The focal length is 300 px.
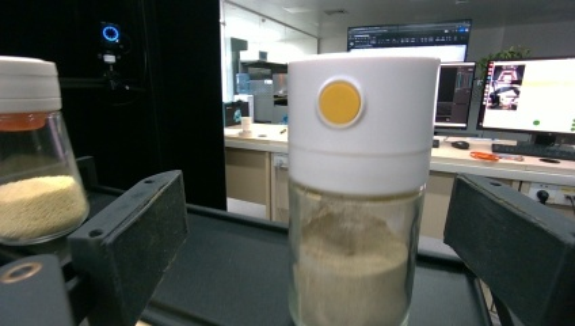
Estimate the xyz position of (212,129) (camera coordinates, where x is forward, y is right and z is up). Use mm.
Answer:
(1365, -346, 154)

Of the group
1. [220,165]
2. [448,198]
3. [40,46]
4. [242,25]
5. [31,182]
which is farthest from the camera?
[242,25]

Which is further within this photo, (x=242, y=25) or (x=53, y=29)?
(x=242, y=25)

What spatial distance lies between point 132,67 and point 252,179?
31.92 inches

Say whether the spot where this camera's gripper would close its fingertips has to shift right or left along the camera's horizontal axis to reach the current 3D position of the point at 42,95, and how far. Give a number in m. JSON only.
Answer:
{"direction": "left", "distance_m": 0.161}

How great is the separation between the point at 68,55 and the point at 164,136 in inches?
16.60

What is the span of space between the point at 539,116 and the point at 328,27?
4907 mm

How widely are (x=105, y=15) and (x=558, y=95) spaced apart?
1.76m

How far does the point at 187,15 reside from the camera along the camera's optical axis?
1206mm

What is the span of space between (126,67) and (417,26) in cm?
412.4

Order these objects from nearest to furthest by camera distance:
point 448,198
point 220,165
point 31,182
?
1. point 31,182
2. point 448,198
3. point 220,165

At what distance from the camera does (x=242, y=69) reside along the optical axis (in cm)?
477.7

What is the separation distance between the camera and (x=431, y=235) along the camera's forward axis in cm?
126.4

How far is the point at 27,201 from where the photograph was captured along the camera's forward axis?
0.607ft

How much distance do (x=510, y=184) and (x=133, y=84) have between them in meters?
1.46

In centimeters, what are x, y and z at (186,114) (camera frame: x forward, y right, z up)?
(126.8, -43.3, 20.8)

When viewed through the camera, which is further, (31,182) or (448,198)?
(448,198)

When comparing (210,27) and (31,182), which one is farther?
(210,27)

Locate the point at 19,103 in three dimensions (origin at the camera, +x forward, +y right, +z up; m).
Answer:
(0.174, -0.159, 0.035)

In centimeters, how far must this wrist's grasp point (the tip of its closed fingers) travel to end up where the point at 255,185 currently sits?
155.2

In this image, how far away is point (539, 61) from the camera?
1.21 m

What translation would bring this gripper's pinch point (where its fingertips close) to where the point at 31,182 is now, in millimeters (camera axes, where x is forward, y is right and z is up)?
(74, -171, -6)

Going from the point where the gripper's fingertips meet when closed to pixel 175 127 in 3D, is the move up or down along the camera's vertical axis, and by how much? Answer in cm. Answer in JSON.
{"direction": "up", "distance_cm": 15.9}

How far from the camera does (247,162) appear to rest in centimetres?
163.5

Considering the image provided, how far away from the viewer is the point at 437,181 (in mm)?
1205

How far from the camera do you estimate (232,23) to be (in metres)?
4.50

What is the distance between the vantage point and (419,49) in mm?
4088
